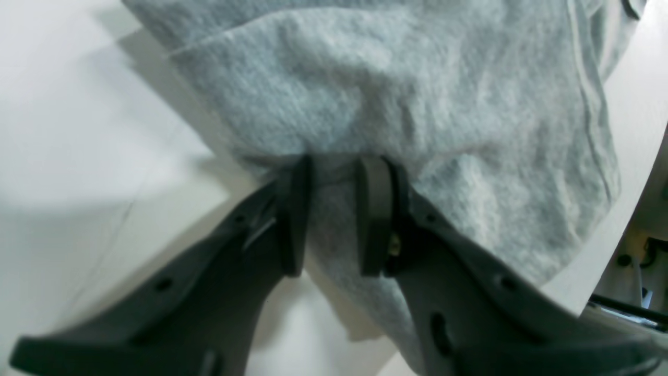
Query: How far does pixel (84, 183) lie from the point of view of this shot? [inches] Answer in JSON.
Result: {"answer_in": 3.5}
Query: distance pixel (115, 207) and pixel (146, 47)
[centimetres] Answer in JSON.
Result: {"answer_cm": 5.3}
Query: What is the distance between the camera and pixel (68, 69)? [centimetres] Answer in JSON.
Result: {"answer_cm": 8.5}
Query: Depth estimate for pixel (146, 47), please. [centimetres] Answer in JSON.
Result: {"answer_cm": 9.1}
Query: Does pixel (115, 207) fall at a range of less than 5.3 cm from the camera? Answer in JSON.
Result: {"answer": false}
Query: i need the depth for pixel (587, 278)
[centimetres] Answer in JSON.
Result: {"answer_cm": 20.6}
